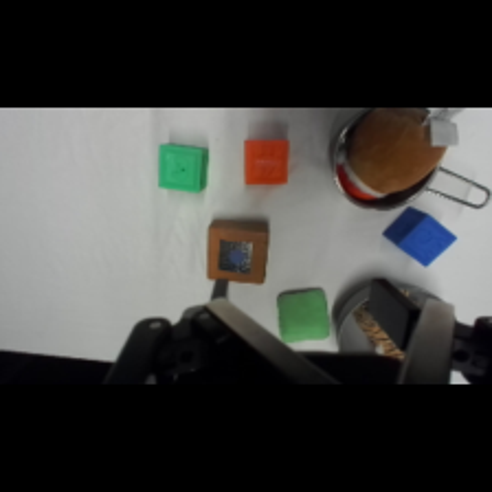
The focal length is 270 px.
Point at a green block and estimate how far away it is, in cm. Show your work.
Position in the image: (183, 168)
Edge pixels: (183, 146), (183, 189)
Apparent size = 189 - 146 = 43 px
Real size ≈ 5.6 cm
Depth = focal length · real size / apparent size = 270 · 5.6 / 43 = 35.2 cm
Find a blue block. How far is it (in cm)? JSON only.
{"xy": [420, 236], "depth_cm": 36.1}
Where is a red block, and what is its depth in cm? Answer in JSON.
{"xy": [266, 161], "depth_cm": 33.7}
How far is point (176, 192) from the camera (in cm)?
40.8
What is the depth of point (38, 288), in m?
0.478
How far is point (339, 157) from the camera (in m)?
0.355
